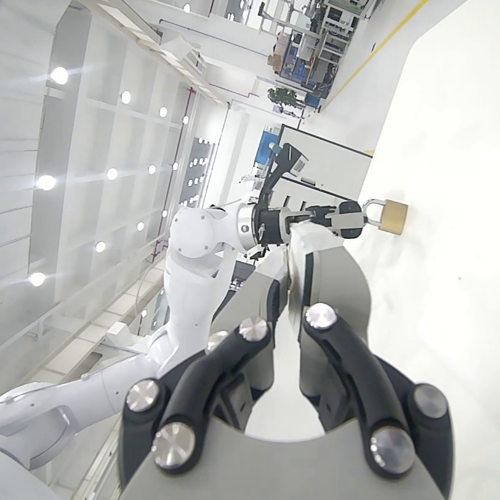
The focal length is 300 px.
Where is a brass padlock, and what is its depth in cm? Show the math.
Pixel: (391, 221)
Opposite edges: (379, 229), (388, 199)
Size in the image = sqrt((388 - 379)**2 + (229 - 199)**2) = 31 px
Real size ~ 4.5 cm
Distance from the camera = focal length * real size / size in the image = 300 * 4.5 / 31 = 43.5 cm
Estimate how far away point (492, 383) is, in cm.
21.2
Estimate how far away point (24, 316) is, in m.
3.97
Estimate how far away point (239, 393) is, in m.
0.08
